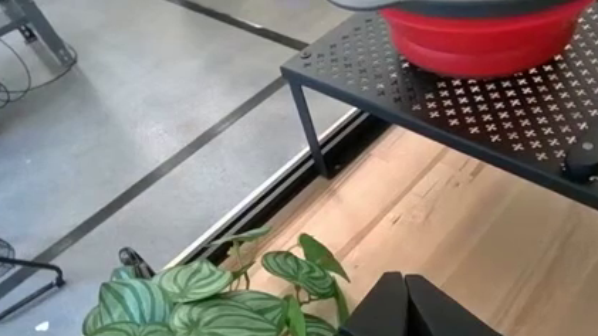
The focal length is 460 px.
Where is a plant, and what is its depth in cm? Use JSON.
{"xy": [182, 329], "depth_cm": 24.3}
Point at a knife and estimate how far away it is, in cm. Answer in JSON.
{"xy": [587, 153], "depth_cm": 26.1}
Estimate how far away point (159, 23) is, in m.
2.83
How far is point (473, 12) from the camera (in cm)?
26.4
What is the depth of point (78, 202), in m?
1.89
